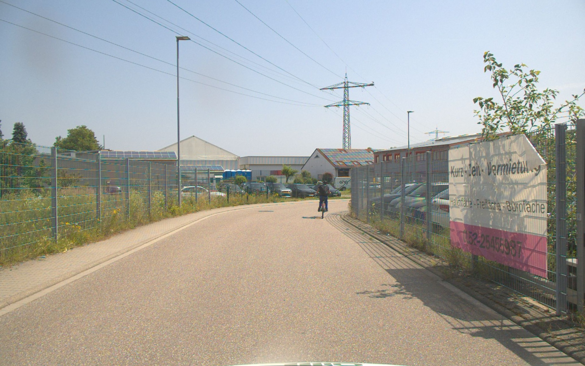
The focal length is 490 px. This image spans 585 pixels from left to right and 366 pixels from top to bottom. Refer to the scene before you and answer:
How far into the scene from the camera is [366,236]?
1389 cm

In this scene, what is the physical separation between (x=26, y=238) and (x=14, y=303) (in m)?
3.92

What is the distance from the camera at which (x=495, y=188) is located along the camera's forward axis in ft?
23.8

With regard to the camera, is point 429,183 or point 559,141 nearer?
point 559,141

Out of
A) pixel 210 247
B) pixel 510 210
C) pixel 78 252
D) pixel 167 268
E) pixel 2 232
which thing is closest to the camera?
pixel 510 210

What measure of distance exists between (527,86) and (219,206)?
72.1 feet

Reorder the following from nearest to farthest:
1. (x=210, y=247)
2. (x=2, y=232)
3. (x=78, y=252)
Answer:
(x=2, y=232), (x=78, y=252), (x=210, y=247)

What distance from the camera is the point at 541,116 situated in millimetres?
7495

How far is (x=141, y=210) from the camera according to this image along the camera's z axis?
639 inches

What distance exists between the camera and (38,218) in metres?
10.3

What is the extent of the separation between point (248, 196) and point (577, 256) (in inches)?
1036

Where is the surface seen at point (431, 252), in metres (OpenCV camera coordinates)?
(2.83, 1.45, 10.35)

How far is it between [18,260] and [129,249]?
2320 mm

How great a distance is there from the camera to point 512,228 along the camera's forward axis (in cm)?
685

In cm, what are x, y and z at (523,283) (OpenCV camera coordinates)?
(317, 138, 691)

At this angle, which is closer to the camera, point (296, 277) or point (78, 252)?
point (296, 277)

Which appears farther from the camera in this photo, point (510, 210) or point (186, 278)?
point (186, 278)

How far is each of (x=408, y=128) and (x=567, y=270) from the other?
41.0 m

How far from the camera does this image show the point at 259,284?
23.9 feet

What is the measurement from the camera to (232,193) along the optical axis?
30.9m

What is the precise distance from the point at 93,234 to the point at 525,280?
9757mm

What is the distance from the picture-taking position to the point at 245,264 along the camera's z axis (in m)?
9.05

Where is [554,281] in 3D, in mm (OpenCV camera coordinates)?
(3168, 1192, 6061)
